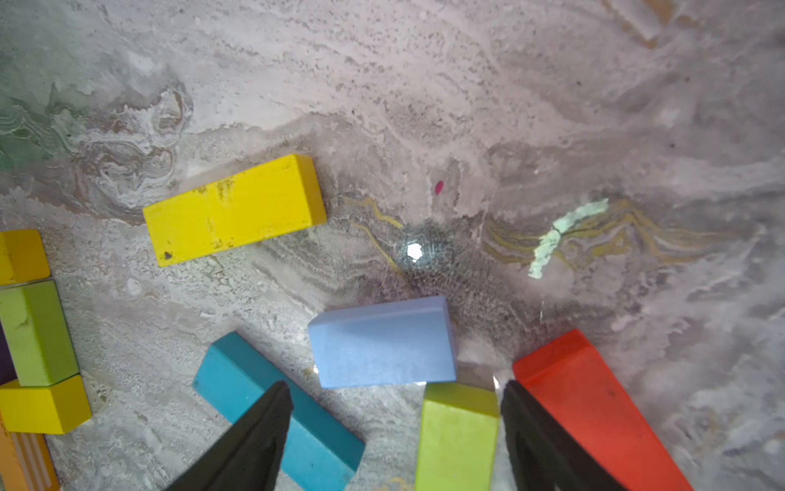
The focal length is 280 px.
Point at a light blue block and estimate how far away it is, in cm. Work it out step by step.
Position in the image: (385, 343)
Opposite edges: (314, 357), (452, 337)
Apparent size = sqrt((452 - 314)^2 + (357 - 337)^2) = 139 px
Real size: about 6.0 cm
Distance from the camera = focal length * real size / apparent size = 280 * 6.0 / 139 = 12.1 cm
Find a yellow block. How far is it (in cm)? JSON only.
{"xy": [263, 203], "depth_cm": 11.8}
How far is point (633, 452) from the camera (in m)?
0.097
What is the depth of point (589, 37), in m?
0.095
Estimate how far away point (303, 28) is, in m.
0.118
